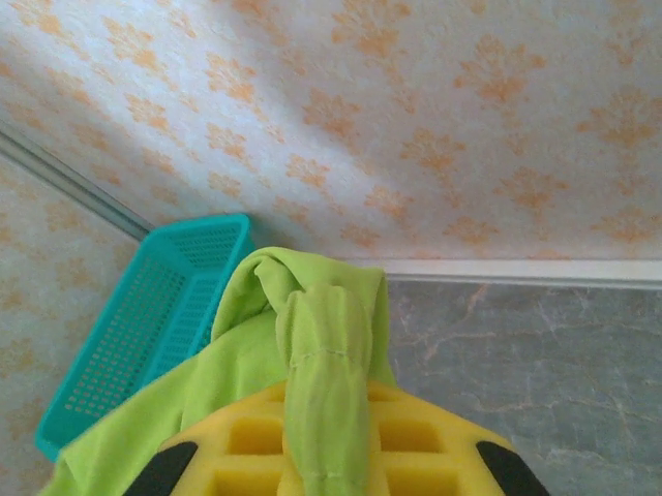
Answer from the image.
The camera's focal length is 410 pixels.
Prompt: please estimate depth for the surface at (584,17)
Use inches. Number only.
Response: 8.9

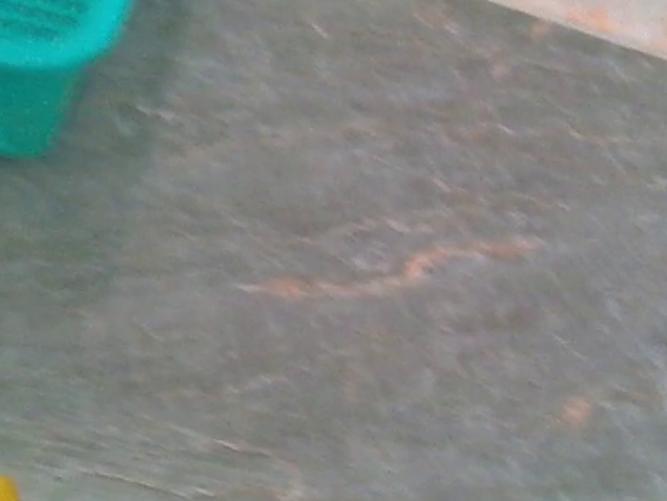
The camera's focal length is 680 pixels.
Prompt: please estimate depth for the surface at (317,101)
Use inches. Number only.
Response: 16.8

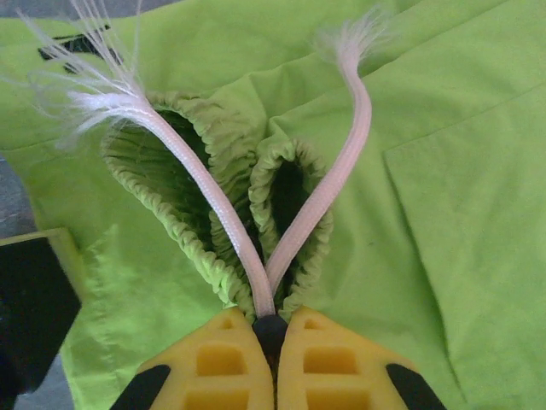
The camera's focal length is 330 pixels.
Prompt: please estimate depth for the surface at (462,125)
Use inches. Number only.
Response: 7.3

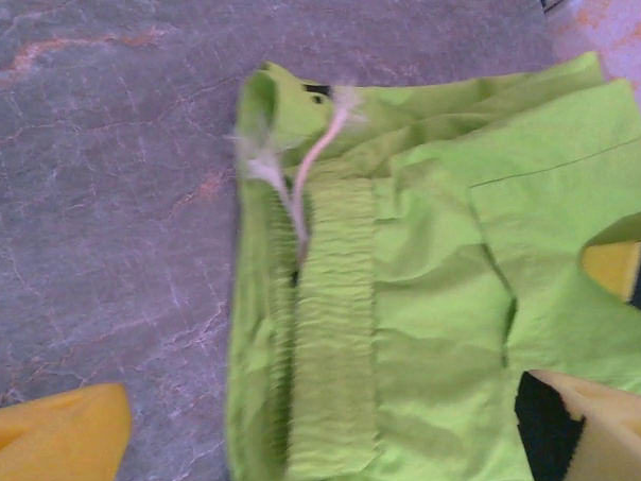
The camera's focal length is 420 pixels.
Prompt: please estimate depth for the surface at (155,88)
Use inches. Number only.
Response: 9.9

